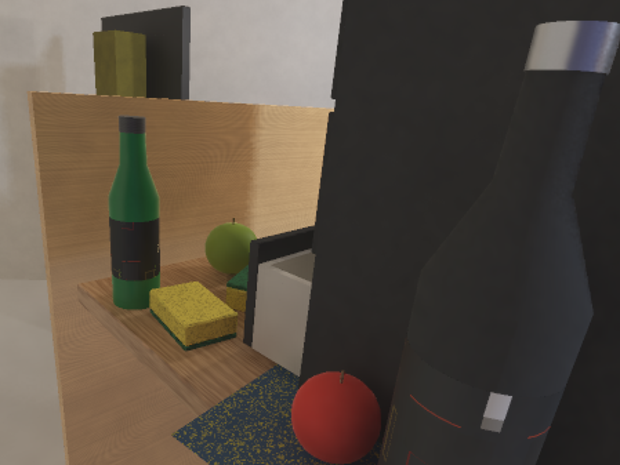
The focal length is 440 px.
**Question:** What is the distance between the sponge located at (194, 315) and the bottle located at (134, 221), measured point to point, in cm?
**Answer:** 13.2

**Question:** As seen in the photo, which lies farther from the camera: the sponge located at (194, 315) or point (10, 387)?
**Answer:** point (10, 387)

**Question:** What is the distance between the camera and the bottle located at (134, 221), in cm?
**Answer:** 50.0

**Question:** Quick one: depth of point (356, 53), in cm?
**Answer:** 33.1

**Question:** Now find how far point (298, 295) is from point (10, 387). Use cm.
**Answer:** 178.9

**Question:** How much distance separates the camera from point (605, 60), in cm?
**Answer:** 18.9

